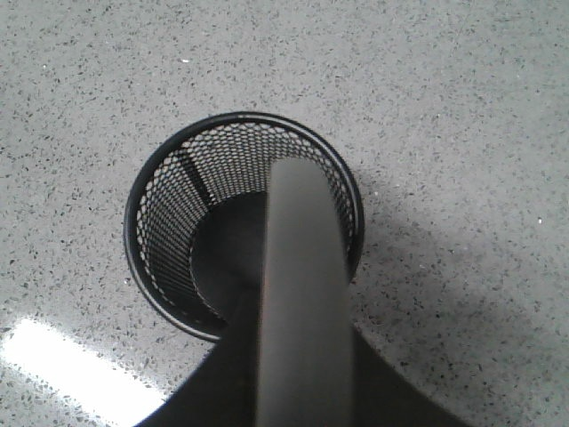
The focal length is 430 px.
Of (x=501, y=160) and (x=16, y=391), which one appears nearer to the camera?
(x=16, y=391)

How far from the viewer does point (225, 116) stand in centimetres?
17.5

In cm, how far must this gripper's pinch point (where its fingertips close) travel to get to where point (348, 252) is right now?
4.9

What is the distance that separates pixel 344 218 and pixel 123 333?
0.146 m

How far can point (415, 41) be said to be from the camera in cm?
29.6

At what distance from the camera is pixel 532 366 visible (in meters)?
0.236

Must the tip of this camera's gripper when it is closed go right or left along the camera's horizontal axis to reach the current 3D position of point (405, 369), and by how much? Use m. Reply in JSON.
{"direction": "right", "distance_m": 0.062}

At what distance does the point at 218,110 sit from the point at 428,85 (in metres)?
0.138

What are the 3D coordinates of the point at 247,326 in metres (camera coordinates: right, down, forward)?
(-0.009, 0.026, 0.093)

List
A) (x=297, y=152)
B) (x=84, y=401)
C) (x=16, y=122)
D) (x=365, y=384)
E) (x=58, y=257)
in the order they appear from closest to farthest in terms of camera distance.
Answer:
(x=365, y=384), (x=297, y=152), (x=84, y=401), (x=58, y=257), (x=16, y=122)

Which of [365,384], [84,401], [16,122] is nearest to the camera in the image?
[365,384]

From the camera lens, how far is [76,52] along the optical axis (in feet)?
0.937

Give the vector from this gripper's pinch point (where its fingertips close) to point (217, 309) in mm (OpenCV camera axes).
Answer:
(-38, 24, 113)

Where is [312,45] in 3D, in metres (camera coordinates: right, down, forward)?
(0.017, -0.106, 0.293)

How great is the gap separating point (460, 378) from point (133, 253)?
18.2 centimetres

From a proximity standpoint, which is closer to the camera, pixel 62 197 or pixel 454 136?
pixel 62 197

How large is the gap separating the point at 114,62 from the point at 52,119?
2.08 inches

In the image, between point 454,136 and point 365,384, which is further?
point 454,136

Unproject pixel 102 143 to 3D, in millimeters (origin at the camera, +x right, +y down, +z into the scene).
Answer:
(-113, -37, 267)

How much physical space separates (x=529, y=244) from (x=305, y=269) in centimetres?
23.7

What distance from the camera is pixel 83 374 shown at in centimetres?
22.8

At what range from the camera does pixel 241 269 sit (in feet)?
0.774

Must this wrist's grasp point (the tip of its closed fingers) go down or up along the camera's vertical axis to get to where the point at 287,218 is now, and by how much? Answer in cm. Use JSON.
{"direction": "up", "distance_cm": 2.9}

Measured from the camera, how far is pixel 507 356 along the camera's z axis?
238mm

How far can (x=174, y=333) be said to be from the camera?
0.772ft

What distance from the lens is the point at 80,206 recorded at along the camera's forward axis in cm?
25.5

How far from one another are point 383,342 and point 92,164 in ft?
0.649
